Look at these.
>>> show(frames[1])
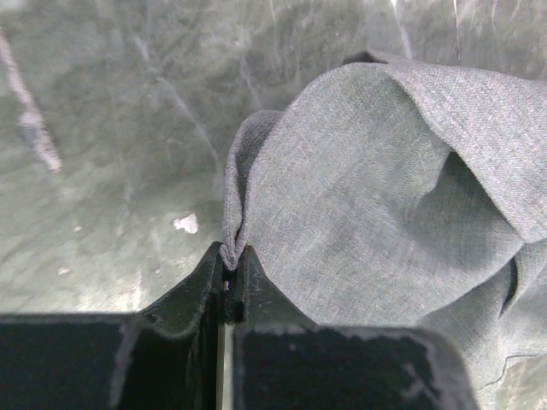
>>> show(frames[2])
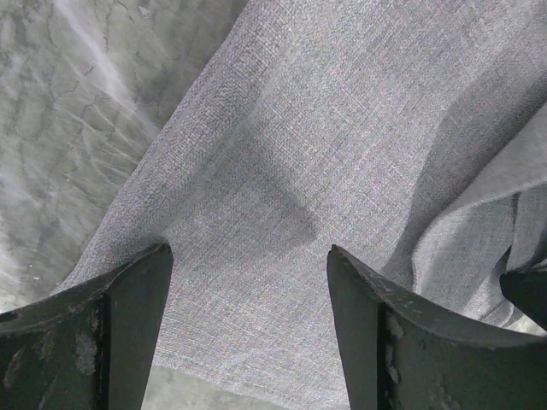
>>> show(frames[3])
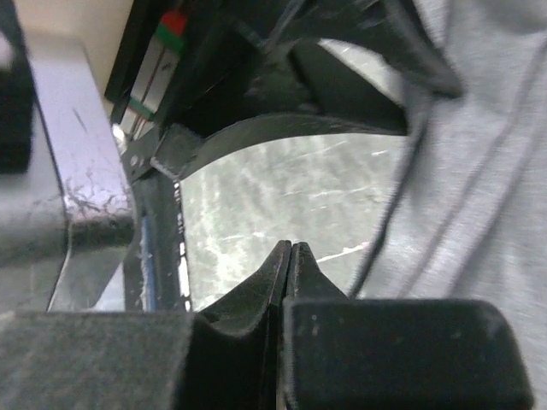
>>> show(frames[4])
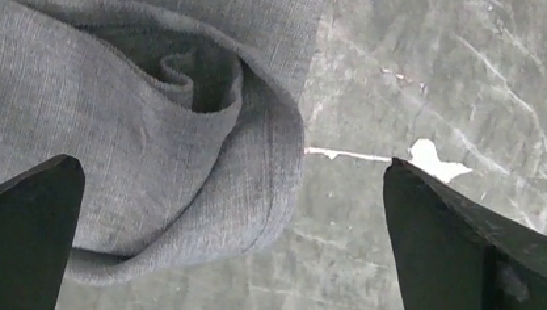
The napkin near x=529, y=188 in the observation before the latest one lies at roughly one hundred forty-two millimetres from the camera.
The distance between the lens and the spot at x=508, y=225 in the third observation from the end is one hundred ninety-five millimetres.
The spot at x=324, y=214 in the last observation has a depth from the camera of two hundred forty-three millimetres.
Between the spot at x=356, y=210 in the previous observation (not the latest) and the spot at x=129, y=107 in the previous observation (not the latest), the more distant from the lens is the spot at x=356, y=210 in the previous observation (not the latest).
